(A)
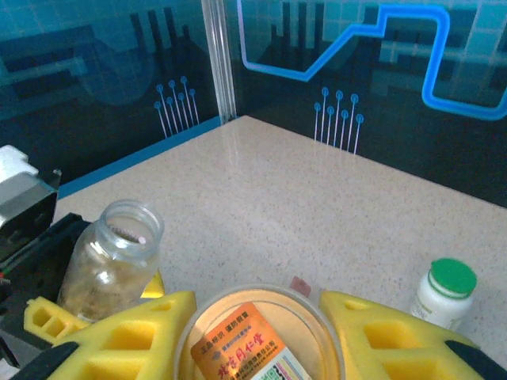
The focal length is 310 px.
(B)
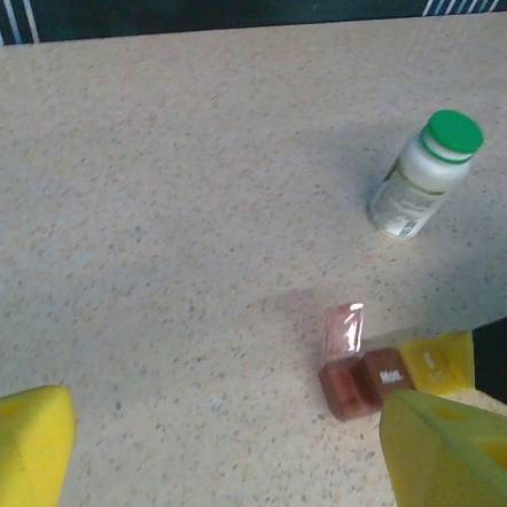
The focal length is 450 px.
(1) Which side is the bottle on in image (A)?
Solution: left
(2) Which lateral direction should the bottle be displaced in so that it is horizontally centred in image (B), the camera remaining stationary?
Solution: left
